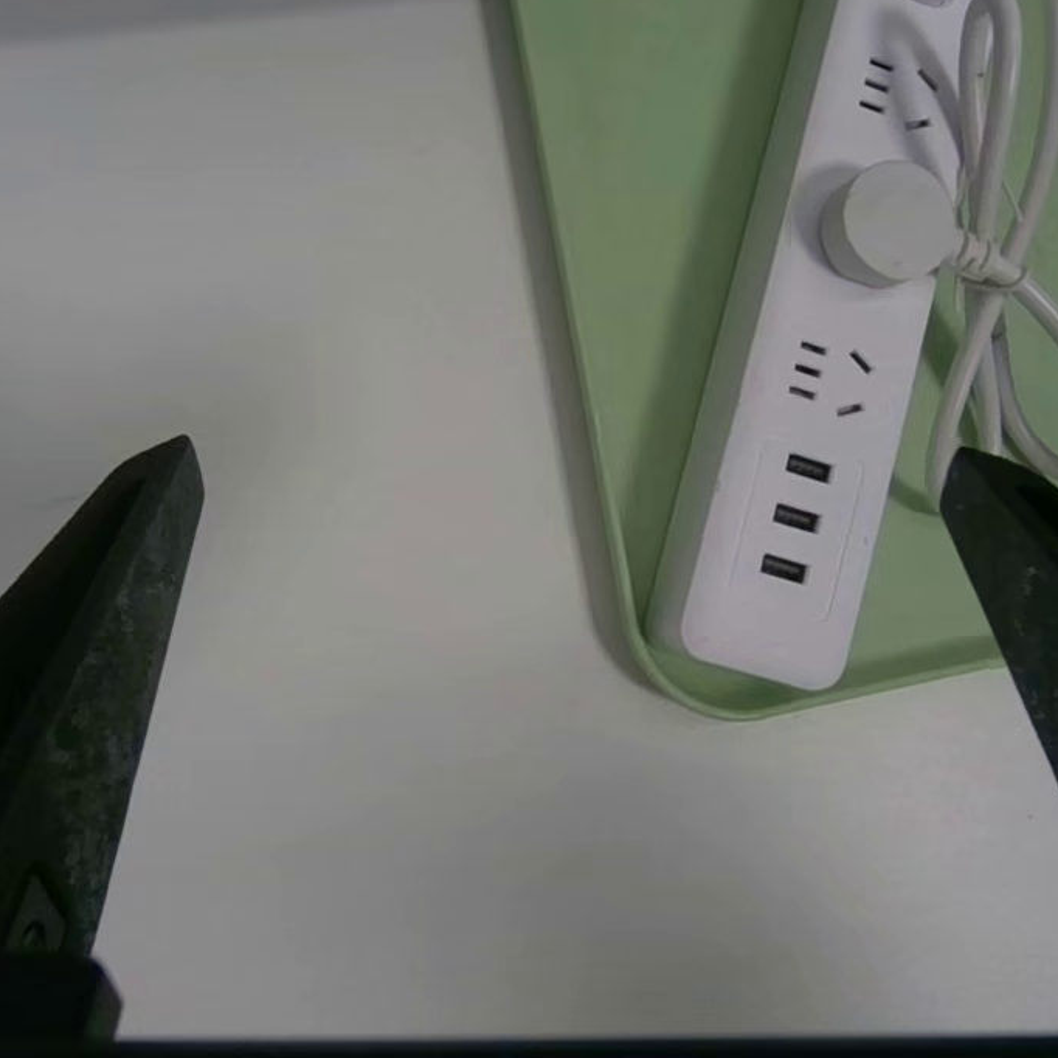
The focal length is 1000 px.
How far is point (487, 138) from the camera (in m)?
0.29
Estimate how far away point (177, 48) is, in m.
0.28
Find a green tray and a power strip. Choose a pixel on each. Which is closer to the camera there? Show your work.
Green tray: pixel (655, 20), depth ≈ 30.4 cm
Power strip: pixel (779, 504), depth ≈ 26.7 cm
Comparison: 26.7 < 30.4
Closer to the camera: power strip
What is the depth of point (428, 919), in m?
0.28
